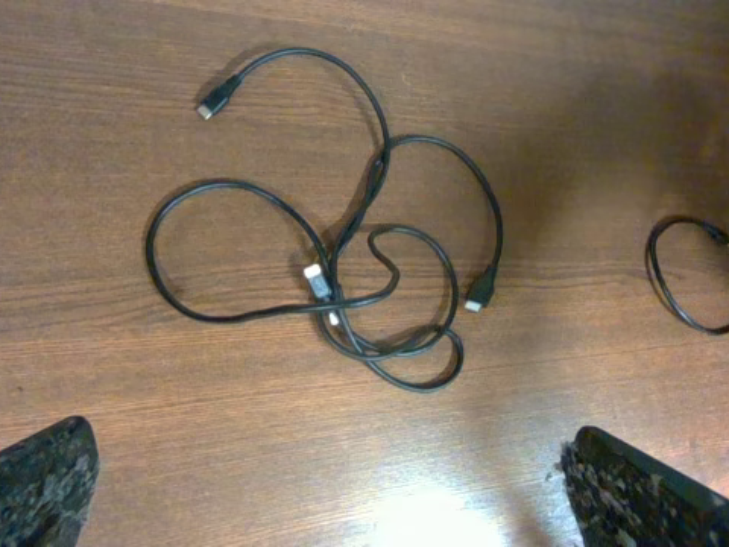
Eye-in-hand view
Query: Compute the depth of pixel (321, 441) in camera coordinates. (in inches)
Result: Estimated at 15.4in.
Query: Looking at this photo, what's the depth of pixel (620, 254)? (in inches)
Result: It's 22.1in away.
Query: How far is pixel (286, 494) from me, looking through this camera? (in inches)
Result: 14.7in, roughly.
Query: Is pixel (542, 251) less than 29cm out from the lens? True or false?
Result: False.
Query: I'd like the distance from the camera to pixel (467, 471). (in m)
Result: Roughly 0.434m from the viewpoint.
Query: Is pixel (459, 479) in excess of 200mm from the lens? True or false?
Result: True.
